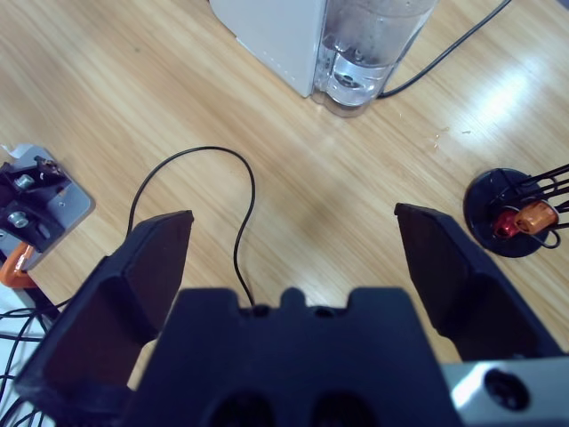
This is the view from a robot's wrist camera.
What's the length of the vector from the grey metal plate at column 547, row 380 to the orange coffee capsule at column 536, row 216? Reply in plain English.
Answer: Going straight from the grey metal plate at column 547, row 380 to the orange coffee capsule at column 536, row 216 covers 285mm.
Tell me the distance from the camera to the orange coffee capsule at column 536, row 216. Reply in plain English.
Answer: Along the camera's viewing axis, the orange coffee capsule at column 536, row 216 is 253mm out.
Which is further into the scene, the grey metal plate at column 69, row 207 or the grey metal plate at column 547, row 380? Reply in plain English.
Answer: Of the grey metal plate at column 69, row 207 and the grey metal plate at column 547, row 380, the more remote from the camera is the grey metal plate at column 69, row 207.
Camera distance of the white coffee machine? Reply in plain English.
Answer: The white coffee machine has a depth from the camera of 249mm.
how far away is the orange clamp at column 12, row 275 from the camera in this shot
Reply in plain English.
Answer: The z-distance from the camera to the orange clamp at column 12, row 275 is 280mm.
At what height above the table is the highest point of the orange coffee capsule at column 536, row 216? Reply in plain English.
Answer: The top of the orange coffee capsule at column 536, row 216 is 76mm above the table.
